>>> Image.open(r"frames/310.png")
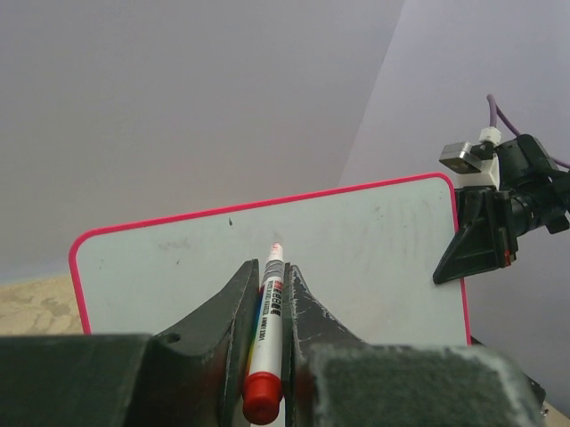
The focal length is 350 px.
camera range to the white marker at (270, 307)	4.6 inches
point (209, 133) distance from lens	26.9 inches
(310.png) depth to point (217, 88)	25.5 inches
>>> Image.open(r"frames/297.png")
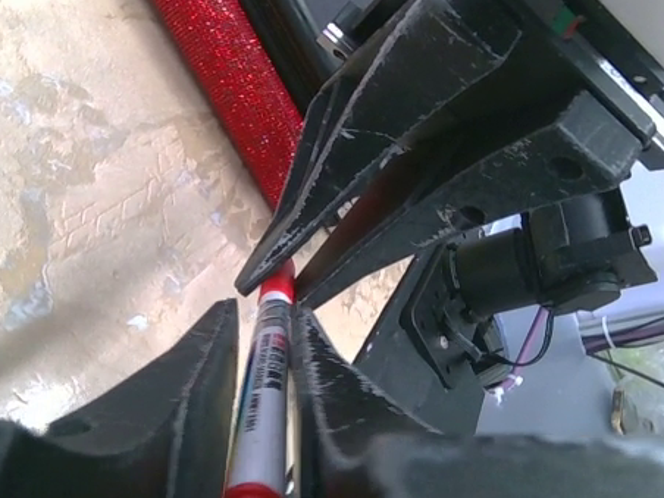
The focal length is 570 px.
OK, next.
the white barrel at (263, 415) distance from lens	4.2 inches
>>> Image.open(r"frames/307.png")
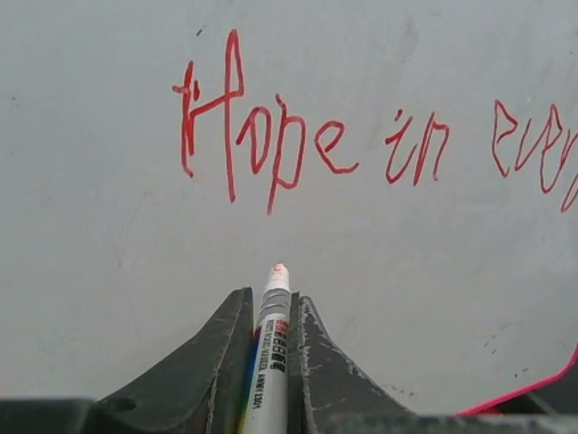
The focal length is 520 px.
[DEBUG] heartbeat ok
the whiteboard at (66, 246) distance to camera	8.0 inches
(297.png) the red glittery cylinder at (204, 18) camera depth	11.2 inches
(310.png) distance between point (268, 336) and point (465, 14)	36.0 inches
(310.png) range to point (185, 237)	12.8 inches
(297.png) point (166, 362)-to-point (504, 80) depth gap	1.5 inches
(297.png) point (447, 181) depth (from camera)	6.0 inches
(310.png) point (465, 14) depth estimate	30.2 inches
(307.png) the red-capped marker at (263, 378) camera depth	4.3 inches
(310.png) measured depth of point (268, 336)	4.0 inches
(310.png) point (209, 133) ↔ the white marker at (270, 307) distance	24.3 inches
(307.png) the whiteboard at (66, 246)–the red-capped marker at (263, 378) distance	5.0 inches
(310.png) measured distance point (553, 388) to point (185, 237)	32.4 inches
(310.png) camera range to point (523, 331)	29.1 inches
